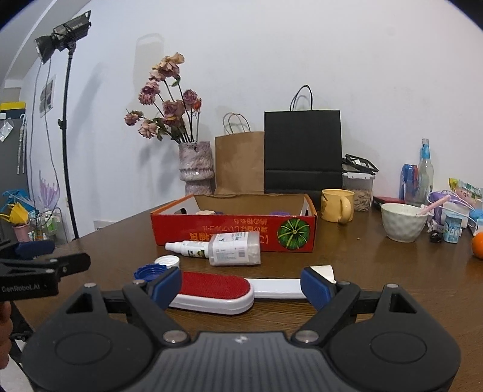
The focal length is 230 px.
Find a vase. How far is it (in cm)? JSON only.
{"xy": [196, 172], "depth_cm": 79.8}
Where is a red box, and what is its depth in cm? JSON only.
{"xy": [180, 216], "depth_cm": 41.8}
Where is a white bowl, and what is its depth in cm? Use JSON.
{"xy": [401, 223], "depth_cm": 37.8}
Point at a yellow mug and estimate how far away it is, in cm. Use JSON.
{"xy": [337, 202], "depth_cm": 53.9}
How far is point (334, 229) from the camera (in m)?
0.508
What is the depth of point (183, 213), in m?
0.573
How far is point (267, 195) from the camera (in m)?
0.601
